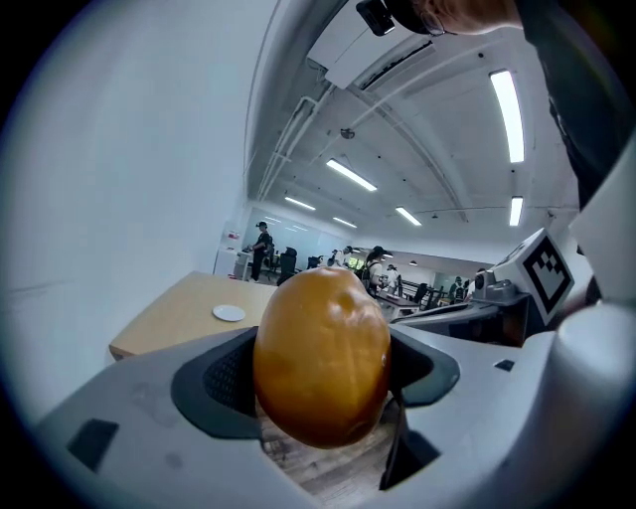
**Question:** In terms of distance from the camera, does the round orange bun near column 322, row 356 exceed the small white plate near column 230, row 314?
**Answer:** Nope.

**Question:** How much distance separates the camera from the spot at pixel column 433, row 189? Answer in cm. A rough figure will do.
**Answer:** 307 cm.

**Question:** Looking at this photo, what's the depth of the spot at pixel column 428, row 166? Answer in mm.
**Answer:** 2252 mm.

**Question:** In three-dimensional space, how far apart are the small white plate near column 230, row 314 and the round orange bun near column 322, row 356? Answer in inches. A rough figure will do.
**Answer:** 28 in.

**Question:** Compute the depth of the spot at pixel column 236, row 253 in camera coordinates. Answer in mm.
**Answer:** 2115 mm.

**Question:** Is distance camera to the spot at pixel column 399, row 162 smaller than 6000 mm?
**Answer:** Yep.

